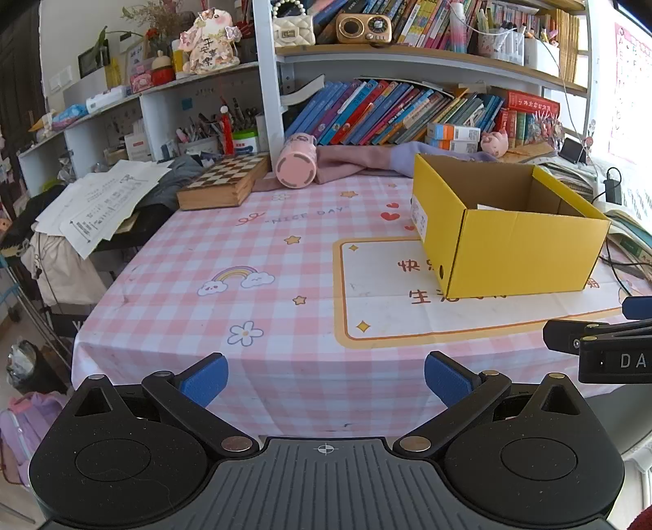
1. Tell me the distance between the camera and the pink cup at (296,166). In centimeters, please. Reply in plain English.
Around 60.0 centimeters.
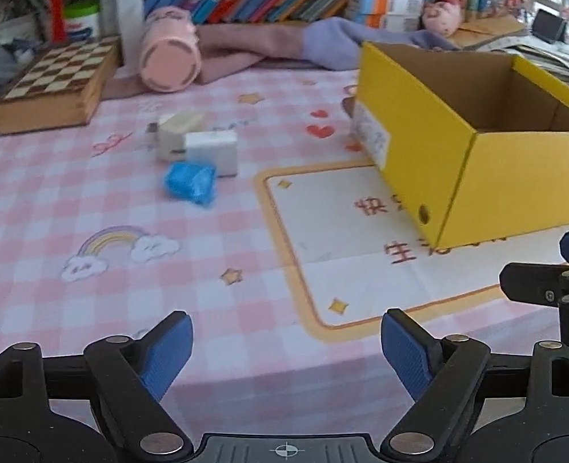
2. Tell me the distance between the camera and the cream block at (179,126). In centimeters, please. Reply in plain English.
Around 42.2 centimeters.
